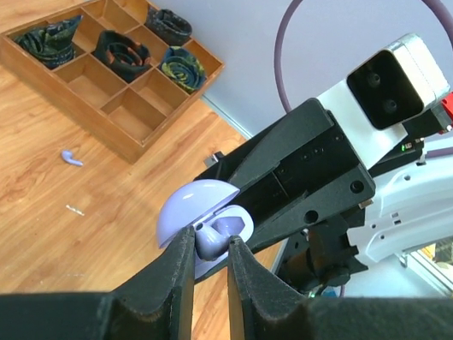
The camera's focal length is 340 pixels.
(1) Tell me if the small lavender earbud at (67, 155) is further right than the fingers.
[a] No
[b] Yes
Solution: [a]
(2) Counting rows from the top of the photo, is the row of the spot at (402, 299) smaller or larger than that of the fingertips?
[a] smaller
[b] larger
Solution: [b]
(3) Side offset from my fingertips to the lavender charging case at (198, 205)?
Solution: Left by 0.006 m.
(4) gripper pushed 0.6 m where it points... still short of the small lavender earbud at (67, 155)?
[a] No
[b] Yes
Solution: [a]
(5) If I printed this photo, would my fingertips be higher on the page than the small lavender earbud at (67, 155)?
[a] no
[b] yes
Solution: [a]
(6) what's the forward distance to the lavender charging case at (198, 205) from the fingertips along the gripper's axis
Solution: 0.011 m.
